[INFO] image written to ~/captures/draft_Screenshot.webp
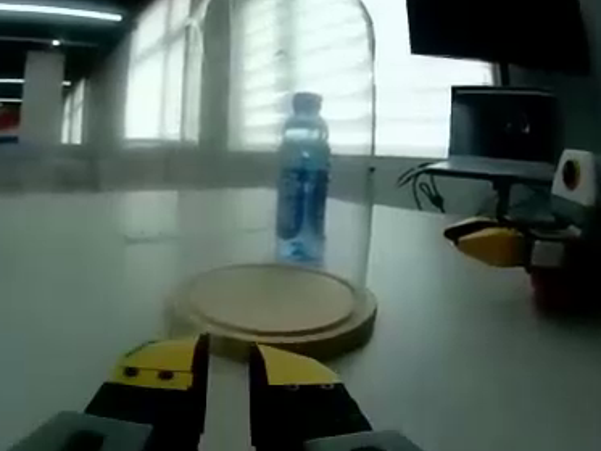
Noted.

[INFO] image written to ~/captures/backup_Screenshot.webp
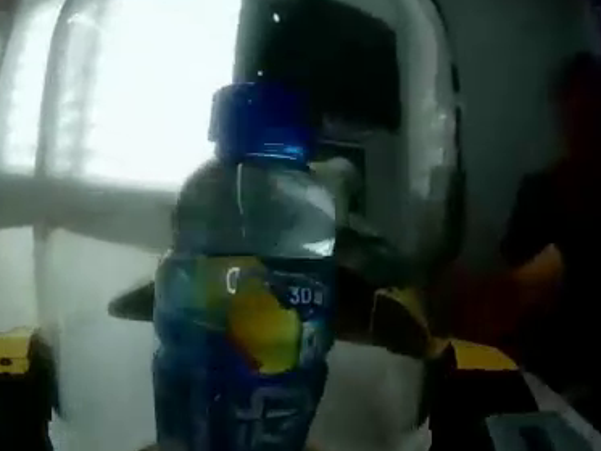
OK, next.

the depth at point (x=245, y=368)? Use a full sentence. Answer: Relative to the camera, point (x=245, y=368) sits at a depth of 0.096 m.
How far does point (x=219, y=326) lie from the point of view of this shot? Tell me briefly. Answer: From the lens, point (x=219, y=326) is about 0.097 m away.
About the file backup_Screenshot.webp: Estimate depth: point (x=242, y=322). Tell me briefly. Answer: The camera sees point (x=242, y=322) at a depth of 0.096 m.
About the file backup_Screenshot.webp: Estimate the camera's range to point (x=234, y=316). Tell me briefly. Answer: The z-distance from the camera to point (x=234, y=316) is 0.096 m.
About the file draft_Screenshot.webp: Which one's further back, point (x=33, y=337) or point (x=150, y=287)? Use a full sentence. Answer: Of point (x=33, y=337) and point (x=150, y=287), the more distant from the viewpoint is point (x=150, y=287).
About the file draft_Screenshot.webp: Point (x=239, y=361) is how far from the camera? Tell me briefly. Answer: The image puts point (x=239, y=361) at a depth of 0.205 m.
